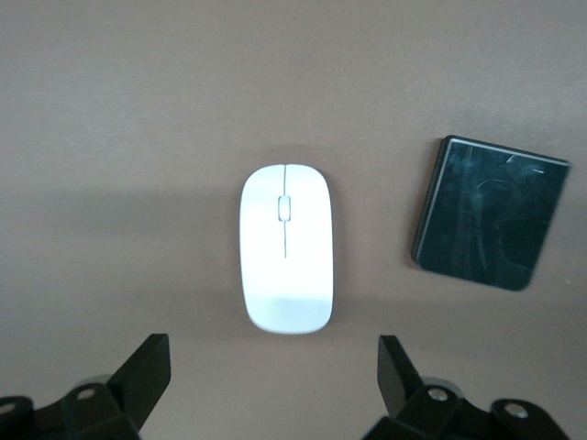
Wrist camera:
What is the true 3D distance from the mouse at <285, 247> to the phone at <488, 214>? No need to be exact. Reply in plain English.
My estimate is 0.12 meters.
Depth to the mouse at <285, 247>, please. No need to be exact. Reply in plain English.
Estimated at 0.22 meters.
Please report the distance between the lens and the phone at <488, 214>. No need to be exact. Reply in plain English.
Estimated at 0.21 meters.
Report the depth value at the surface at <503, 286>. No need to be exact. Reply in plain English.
Roughly 0.22 meters from the viewpoint.
